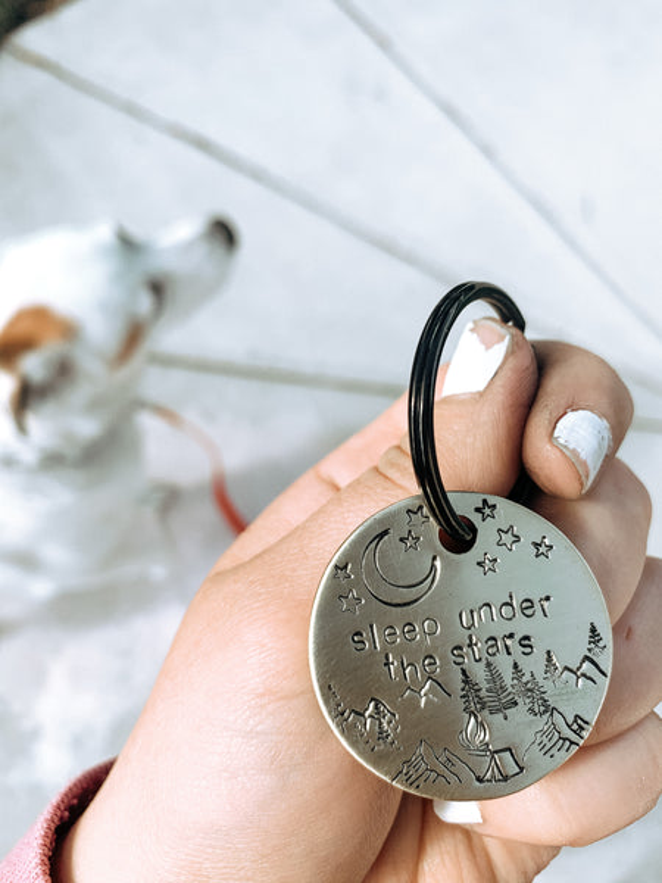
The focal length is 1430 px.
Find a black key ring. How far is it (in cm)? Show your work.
Location: (427, 395)
Edges: (430, 512), (465, 283)
Span in pixels = sqrt((465 - 430)^2 + (512 - 283)^2) = 232 px
Physical span: about 2.8 cm
Distance from the camera = focal length * physical span / span in pixels = 1430 * 2.8 / 232 = 17.3 cm
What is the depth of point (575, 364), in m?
0.197
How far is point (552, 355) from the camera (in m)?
0.201
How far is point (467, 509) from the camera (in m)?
0.177
